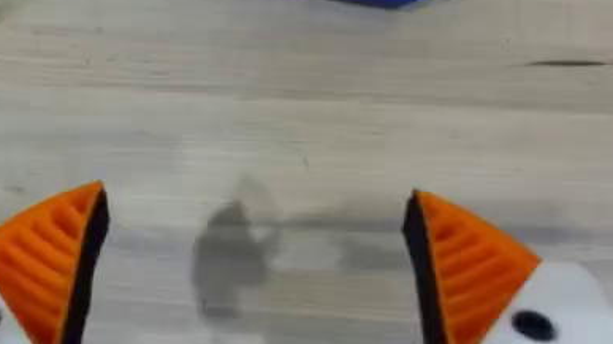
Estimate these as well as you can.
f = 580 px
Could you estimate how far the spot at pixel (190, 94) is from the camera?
Its depth is about 15.8 inches.
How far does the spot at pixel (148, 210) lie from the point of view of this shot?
Around 15.4 inches.
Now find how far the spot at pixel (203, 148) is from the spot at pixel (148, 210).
It's about 2.3 inches.
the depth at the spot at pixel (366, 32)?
Depth: 16.2 inches.
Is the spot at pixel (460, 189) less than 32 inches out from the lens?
Yes.
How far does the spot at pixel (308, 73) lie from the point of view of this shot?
Depth: 16.0 inches.
